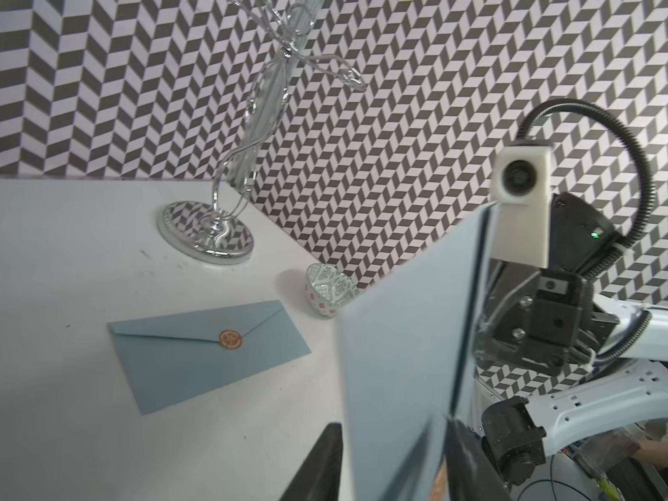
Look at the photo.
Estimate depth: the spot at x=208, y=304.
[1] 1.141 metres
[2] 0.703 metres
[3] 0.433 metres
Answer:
3
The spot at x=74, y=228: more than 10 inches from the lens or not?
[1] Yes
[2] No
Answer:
1
